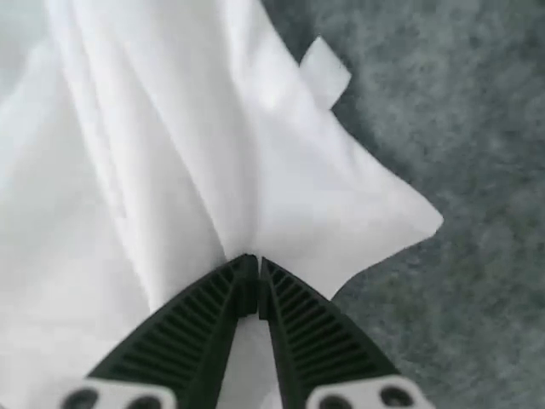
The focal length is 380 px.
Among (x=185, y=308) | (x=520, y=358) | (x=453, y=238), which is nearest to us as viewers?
(x=185, y=308)

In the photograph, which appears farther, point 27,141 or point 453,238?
point 453,238

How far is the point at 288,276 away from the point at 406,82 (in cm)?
6.6

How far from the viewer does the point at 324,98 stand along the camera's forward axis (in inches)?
4.32

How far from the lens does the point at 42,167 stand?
0.113 metres

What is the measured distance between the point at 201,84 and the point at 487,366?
0.149 meters

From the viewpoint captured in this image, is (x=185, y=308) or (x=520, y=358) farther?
(x=520, y=358)

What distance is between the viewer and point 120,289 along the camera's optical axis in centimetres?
12.4

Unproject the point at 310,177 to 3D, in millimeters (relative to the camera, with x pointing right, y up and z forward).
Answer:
(9, 8, 117)

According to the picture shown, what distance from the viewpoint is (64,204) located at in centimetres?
11.4

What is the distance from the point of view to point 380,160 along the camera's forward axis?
11.8 centimetres

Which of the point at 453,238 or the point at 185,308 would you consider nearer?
the point at 185,308

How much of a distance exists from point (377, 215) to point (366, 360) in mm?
50

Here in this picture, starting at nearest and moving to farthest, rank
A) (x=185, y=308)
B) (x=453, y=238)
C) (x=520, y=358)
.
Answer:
1. (x=185, y=308)
2. (x=453, y=238)
3. (x=520, y=358)

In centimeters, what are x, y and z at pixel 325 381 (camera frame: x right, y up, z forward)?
(0.9, -3.7, 8.1)

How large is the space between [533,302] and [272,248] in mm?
100

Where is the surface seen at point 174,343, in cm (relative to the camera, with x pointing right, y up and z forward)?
(-2.5, -3.2, 9.0)

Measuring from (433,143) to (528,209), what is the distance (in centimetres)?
4.2

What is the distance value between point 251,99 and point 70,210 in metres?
0.063

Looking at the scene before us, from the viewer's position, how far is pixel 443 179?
0.122 meters

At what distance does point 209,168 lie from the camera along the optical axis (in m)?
0.113

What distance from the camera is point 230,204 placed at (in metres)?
0.117

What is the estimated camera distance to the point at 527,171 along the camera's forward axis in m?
0.122
